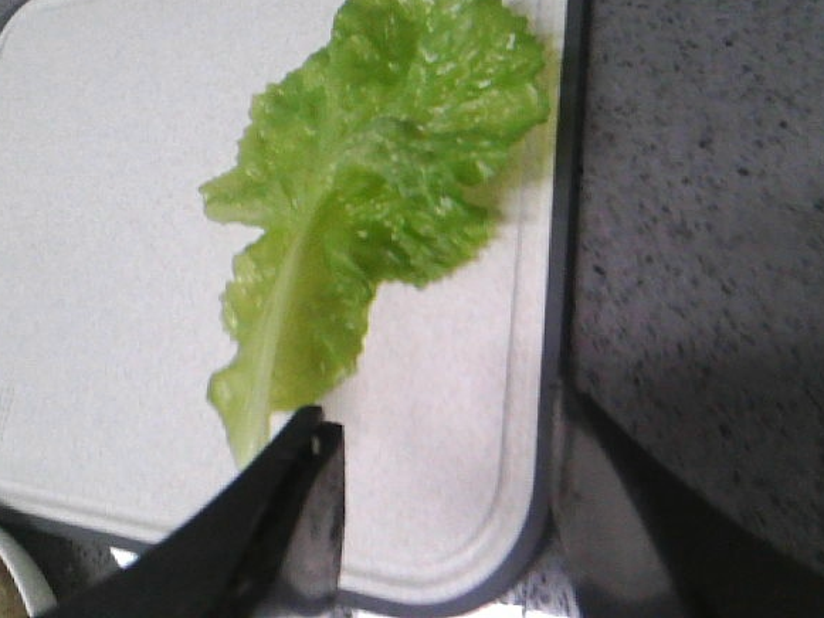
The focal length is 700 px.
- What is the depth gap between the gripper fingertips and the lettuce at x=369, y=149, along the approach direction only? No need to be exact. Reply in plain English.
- Ignoring sideways offset, the lettuce is ahead of the fingertips along the gripper's axis by 12 centimetres.
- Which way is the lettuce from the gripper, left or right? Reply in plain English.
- Horizontally, the lettuce is offset from the gripper to the left.
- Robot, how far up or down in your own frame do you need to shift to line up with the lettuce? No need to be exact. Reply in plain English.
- In the wrist camera image, the vertical offset of the lettuce from the gripper's pointing line is 3 centimetres up.
